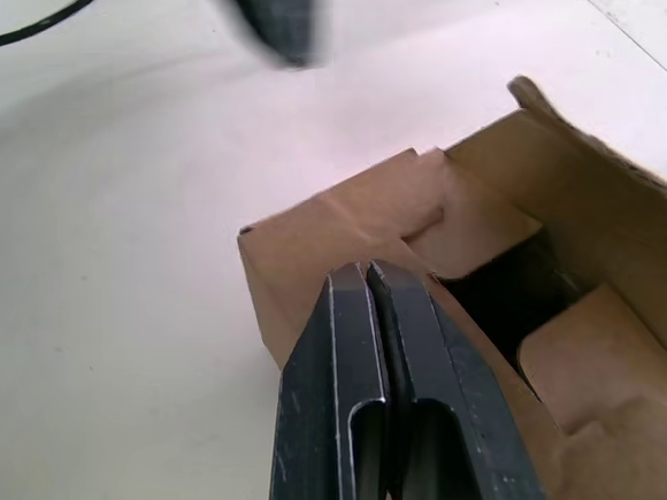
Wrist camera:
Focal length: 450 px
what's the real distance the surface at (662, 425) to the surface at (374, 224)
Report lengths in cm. Close to 7.3cm.
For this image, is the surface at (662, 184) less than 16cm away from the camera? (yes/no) Yes.
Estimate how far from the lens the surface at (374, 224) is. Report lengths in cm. Around 11.7cm.
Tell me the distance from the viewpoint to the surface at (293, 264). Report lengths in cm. Depth: 11.3cm.
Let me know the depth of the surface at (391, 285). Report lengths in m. Around 0.079m.
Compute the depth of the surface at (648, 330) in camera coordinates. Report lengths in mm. I'd say 99mm.
